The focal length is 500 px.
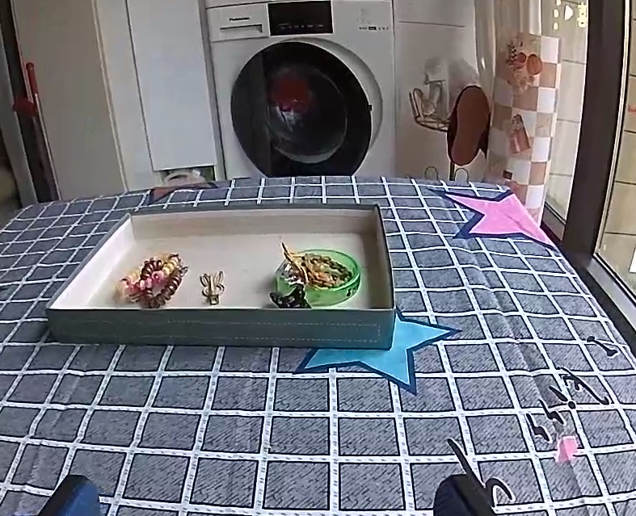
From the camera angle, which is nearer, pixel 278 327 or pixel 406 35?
pixel 278 327

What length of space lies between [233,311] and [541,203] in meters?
1.159

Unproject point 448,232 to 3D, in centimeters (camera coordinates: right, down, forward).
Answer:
(15.2, -3.2, 56.7)

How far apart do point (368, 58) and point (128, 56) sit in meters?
0.790

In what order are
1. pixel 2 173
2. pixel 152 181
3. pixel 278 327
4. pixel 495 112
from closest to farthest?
pixel 278 327
pixel 495 112
pixel 2 173
pixel 152 181

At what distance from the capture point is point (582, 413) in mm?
310

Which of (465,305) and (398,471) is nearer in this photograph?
(398,471)

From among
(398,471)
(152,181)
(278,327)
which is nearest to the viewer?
(398,471)

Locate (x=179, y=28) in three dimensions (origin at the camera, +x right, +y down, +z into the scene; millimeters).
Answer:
(-435, -790, 1505)

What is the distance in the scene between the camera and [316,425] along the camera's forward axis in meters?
0.310

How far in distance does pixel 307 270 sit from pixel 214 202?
283 mm

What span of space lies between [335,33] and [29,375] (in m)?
1.454

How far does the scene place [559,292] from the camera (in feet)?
1.497

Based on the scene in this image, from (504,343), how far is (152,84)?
1563 mm

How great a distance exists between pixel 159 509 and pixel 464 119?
1362 millimetres

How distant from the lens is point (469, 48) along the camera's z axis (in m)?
1.580

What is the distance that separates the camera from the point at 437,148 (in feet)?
5.534

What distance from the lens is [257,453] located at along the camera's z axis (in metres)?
0.289

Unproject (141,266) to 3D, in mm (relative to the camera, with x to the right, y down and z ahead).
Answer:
(-184, 6, 503)

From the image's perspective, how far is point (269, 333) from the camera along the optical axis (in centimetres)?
37.9

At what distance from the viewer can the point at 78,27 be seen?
1.190 m

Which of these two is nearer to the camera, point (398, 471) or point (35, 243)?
point (398, 471)

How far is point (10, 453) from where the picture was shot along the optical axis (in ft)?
0.916
